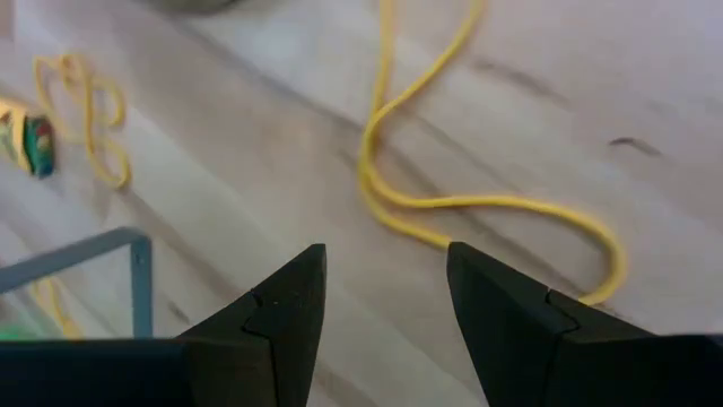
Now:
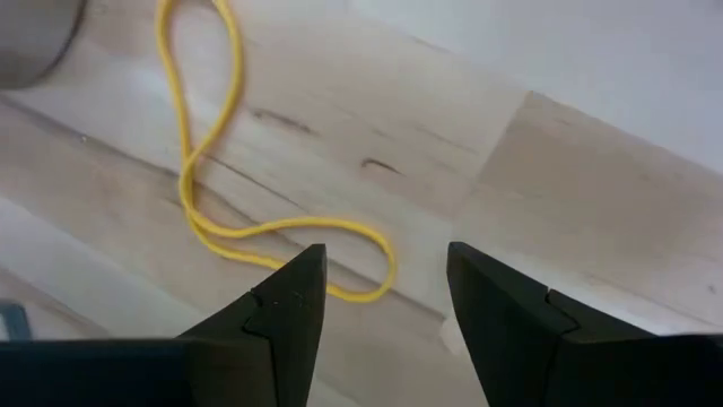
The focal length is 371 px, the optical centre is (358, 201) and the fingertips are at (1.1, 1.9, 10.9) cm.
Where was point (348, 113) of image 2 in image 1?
[613, 77]
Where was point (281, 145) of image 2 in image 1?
[506, 108]
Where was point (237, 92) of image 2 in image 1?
[465, 38]
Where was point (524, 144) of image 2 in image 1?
out of view
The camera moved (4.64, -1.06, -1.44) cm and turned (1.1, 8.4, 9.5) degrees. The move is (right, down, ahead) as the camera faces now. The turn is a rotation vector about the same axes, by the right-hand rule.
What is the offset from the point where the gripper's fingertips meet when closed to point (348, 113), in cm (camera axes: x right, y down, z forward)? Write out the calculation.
Same point in image 1: (613, 77)
Lens distortion: small
Without the rotation = (613, 77) rotated by (-1.1, -8.4, -9.5) degrees = (518, 62)
Shift in x = 518 − 348 = 170 px
Pixels from centre = 518 − 358 = 160 px
Depth = (focal length × move right − pixels from centre × move ahead) / shift = (371 × 4.64 − 160 × (-1.44)) / 170 = (1721.44 − (-230.4)) / 170 = 1951.84 / 170 = 11.5 cm
Right of the camera = (x − centre x) × depth / focal length = (348 − 358) × 11.5 / 371 = -0.3 cm
Down from the camera = (y − centre y) × depth / focal length = (113 − 201) × 11.5 / 371 = -2.7 cm
Offset = (right, down, depth) − fingertips = (-0.3, -2.7, 11.5) − (1.1, 1.9, 10.9) = (-1.4, -4.6, 0.6) cm
Would the fingertips close on that exact spot? no
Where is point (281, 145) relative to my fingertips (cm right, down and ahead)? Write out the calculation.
Same point in image 1: (506, 108)
Lens distortion: small
Without the rotation = (506, 108) rotated by (-1.1, -8.4, -9.5) degrees = (430, 102)
Shift in x = 430 − 281 = 149 px
Pixels from centre = 430 − 358 = 72 px
Depth = (focal length × move right − pixels from centre × move ahead) / shift = (371 × 4.64 − 72 × (-1.44)) / 149 = (1721.44 − (-103.68)) / 149 = 1825.12 / 149 = 12.2 cm
Right of the camera = (x − centre x) × depth / focal length = (281 − 358) × 12.2 / 371 = -2.5 cm
Down from the camera = (y − centre y) × depth / focal length = (145 − 201) × 12.2 / 371 = -1.8 cm
Offset = (right, down, depth) − fingertips = (-2.5, -1.8, 12.2) − (1.1, 1.9, 10.9) = (-3.6, -3.7, 1.3) cm
Would the fingertips close on that exact spot? no
